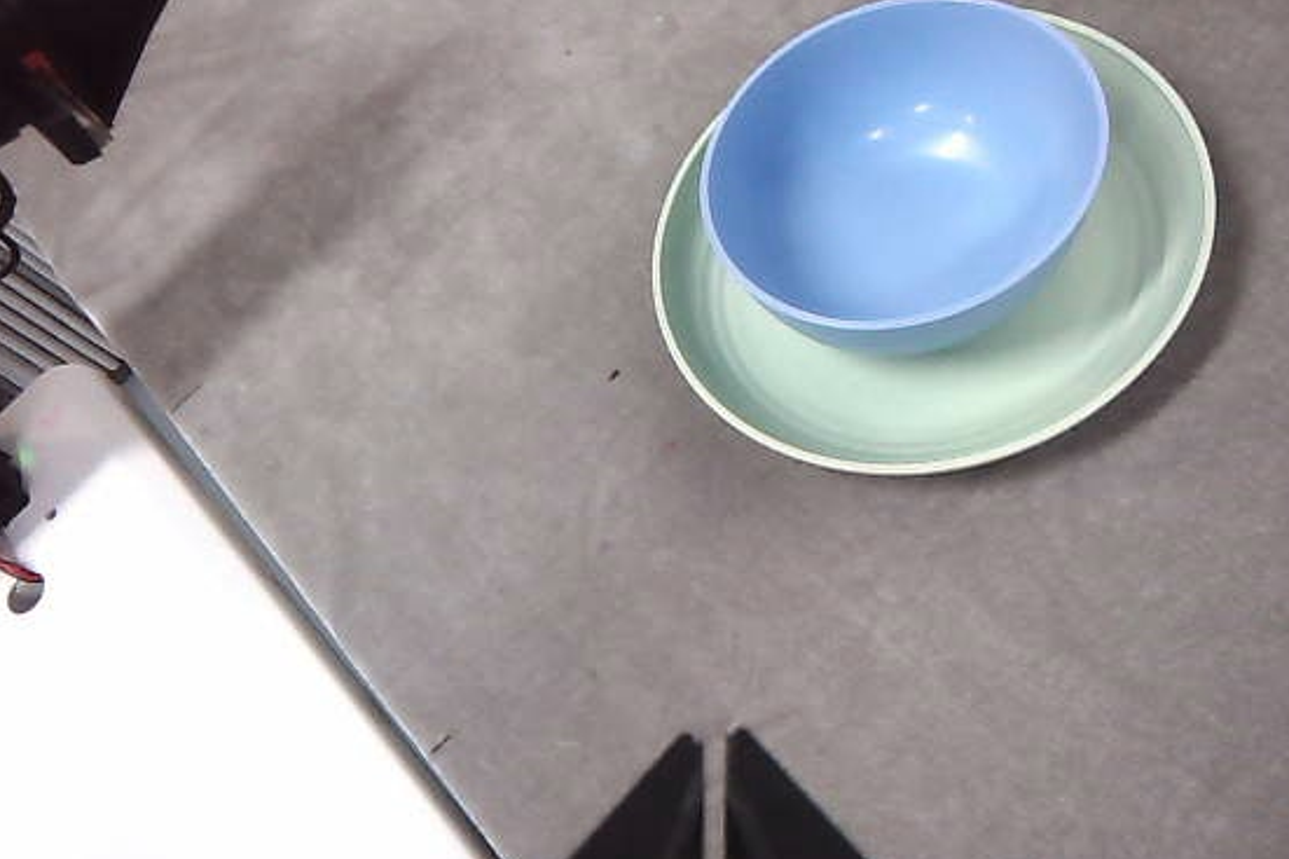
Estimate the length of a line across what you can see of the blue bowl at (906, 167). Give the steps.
Actual span ≈ 13.4 cm
Opposite edges: (802, 328), (1004, 5)
Span in the image = √((1004 - 802)² + (328 - 5)²) = 381 px
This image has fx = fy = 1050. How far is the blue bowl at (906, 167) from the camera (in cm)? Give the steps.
Distance from the camera = focal length · actual span / span in the image = 1050 · 13.4 / 381 = 36.9 cm
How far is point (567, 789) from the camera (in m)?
0.36
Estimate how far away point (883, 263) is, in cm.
39.8
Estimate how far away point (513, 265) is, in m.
0.46
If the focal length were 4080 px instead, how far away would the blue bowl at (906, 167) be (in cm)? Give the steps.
Distance from the camera = focal length · actual span / span in the image = 4080 · 13.4 / 381 = 143.5 cm
